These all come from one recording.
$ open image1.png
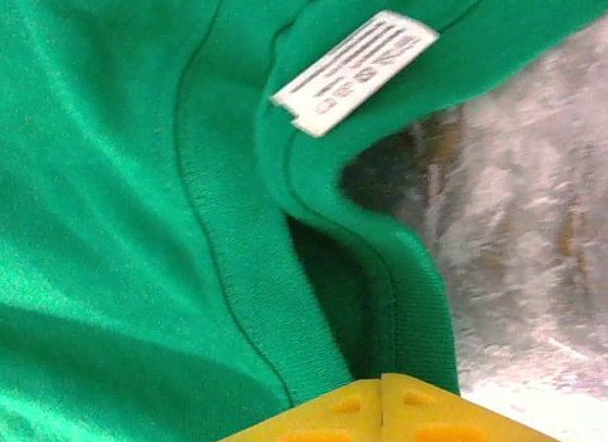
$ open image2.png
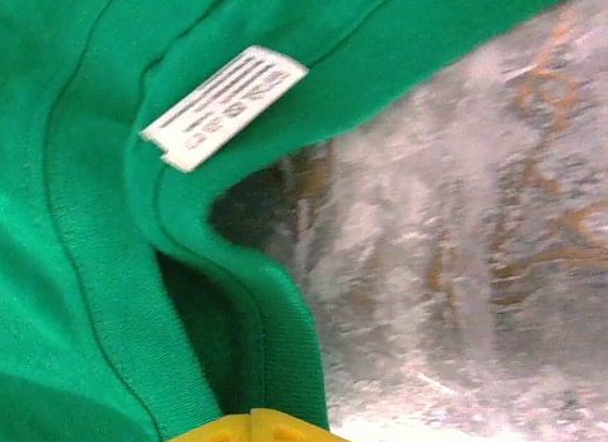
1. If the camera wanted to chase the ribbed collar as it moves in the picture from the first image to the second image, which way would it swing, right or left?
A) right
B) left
B
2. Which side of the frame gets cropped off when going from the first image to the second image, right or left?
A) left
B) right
A
